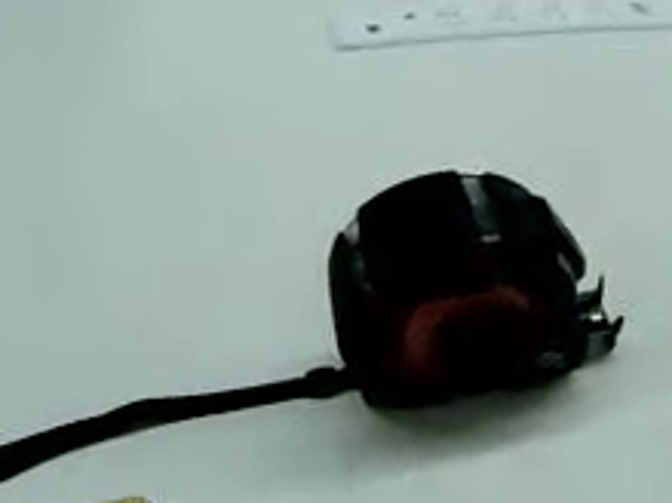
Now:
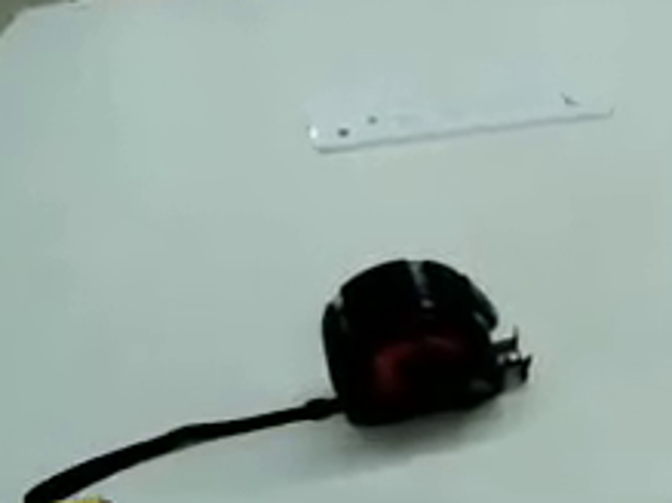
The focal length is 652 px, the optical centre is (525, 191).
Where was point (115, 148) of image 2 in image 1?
[103, 49]
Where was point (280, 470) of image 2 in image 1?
[273, 463]
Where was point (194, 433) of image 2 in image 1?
[156, 410]
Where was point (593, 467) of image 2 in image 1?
out of view
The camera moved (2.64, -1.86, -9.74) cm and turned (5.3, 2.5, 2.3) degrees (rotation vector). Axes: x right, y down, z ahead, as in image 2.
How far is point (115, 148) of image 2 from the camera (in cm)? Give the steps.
Match in image 1: (103, 49)
Lens distortion: too large to triangulate
Depth by eye ≈ 51.2 cm
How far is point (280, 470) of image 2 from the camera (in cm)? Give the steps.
Match in image 1: (273, 463)
Lens distortion: too large to triangulate
Depth by eye ≈ 29.3 cm
